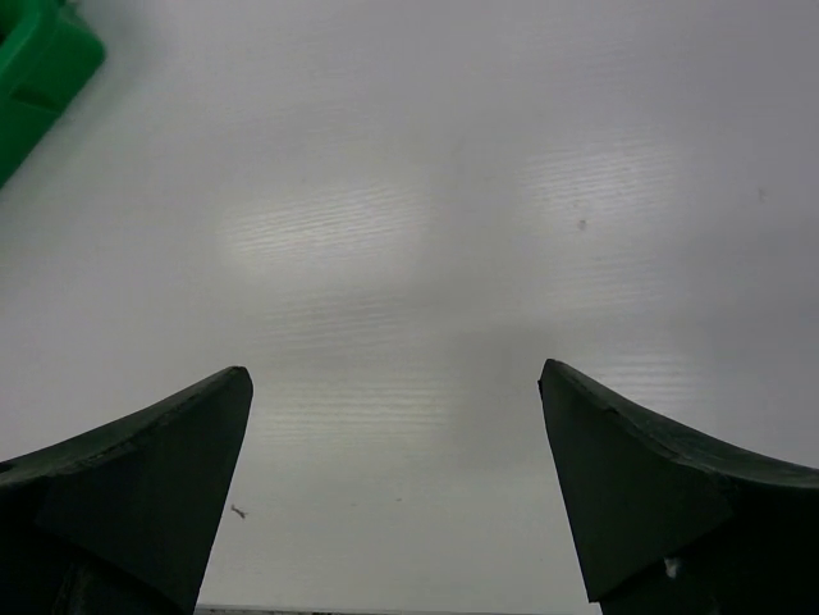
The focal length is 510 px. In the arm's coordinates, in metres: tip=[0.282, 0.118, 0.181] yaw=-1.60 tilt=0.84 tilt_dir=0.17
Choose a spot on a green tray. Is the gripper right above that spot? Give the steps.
Green tray: pixel (53, 54)
Spot straight below the gripper: (459, 328)
Gap right in the image ≈ -0.223 m
Gap up in the image ≈ 0.159 m
Image right, in the arm's axes = (cos(yaw), sin(yaw)) = (cos(-1.60), sin(-1.60)) = (-0.029, -1.000)
Image up, in the arm's axes = (-sin(yaw), cos(yaw)) = (1.000, -0.029)
Move = gap right × image right + gap up × image up = -0.223 × (-0.029, -1.000) + 0.159 × (1.000, -0.029) = (0.165, 0.218) m
Goal = tip + move = (0.282, 0.118) + (0.165, 0.218) = (0.447, 0.336) m
Distance to move = √(0.165² + 0.218²) = 0.273 m
Lined up (within 0.02 m)? 0.273 ≥ 0.02, so no
